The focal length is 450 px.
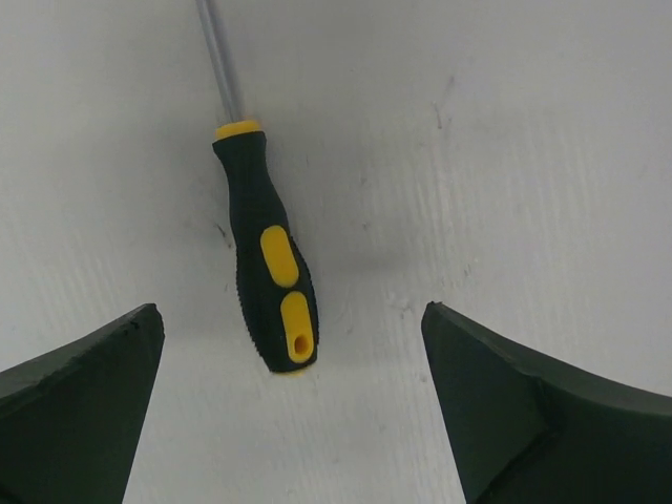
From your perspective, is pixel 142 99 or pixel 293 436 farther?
pixel 293 436

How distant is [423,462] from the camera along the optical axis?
0.223 metres

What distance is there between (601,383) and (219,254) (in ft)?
0.483

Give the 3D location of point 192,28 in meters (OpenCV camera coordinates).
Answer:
(-0.056, -0.086, 0.171)

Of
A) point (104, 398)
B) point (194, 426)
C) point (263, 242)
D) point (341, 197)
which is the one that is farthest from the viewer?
point (194, 426)

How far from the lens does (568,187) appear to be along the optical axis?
7.56 inches

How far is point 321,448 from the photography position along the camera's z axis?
21.9 cm

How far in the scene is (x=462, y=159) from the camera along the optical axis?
0.187 m

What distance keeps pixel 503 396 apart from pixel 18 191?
0.200m

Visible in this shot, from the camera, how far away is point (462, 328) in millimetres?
119

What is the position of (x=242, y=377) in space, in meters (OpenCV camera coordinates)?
(-0.044, 0.058, 0.207)

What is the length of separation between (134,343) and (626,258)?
0.196m

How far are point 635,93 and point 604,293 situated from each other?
0.267 ft

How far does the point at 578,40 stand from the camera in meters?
0.179

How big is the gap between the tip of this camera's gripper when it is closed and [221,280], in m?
0.060

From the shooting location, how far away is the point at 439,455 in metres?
0.222

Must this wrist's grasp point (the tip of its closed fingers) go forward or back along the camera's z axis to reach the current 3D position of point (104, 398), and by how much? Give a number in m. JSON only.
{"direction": "back", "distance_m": 0.051}

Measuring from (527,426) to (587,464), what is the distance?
0.055ft

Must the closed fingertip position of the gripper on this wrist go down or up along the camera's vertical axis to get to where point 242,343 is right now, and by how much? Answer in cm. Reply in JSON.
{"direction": "down", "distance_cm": 2.3}

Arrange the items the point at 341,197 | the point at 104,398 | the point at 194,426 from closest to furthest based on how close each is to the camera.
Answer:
the point at 104,398 < the point at 341,197 < the point at 194,426

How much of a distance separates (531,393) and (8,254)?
0.211 meters

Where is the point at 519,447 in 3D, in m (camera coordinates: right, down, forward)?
(0.035, 0.037, 0.089)

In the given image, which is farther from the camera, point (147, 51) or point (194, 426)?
point (194, 426)

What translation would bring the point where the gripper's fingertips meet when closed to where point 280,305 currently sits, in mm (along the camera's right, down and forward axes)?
(-7, 1, 21)

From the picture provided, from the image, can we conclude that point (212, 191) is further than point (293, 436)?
No

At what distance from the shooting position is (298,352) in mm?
177

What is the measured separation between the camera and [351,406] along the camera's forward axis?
0.213 m
